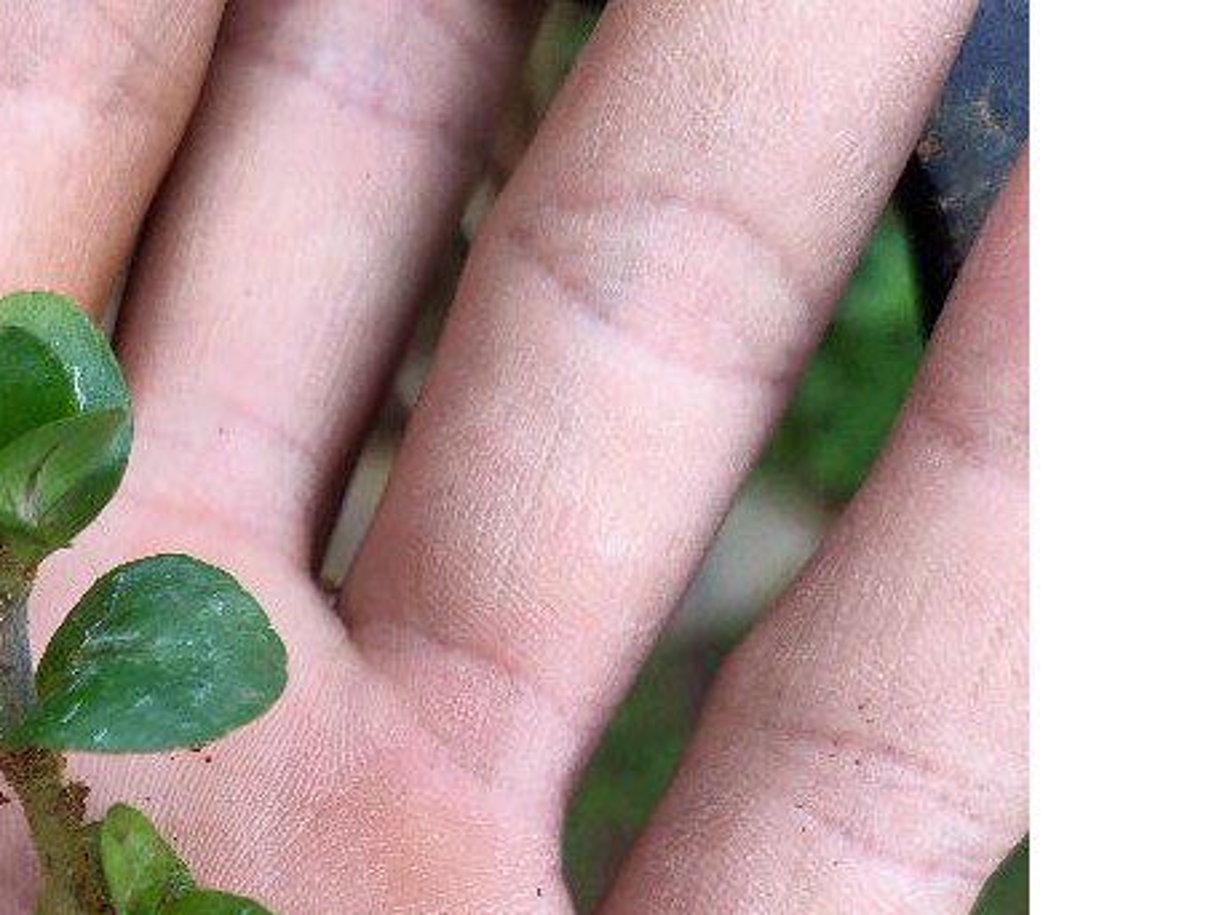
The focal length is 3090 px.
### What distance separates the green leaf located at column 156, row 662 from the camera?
Roughly 17.7 centimeters.

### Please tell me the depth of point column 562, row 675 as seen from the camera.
The depth is 21.2 centimeters.

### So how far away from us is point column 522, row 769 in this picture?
Close to 21.2 centimeters.

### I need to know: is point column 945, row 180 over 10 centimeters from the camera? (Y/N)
Y

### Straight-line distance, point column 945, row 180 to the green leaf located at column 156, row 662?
It comes to 7.5 centimeters.

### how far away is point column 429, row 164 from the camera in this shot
Maybe 22.2 centimeters.

